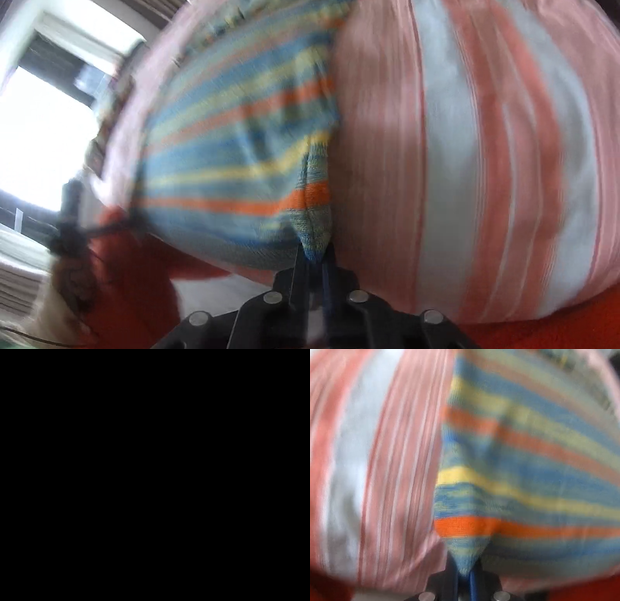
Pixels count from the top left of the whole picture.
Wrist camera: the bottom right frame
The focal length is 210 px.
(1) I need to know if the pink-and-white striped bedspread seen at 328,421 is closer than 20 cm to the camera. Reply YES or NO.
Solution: YES
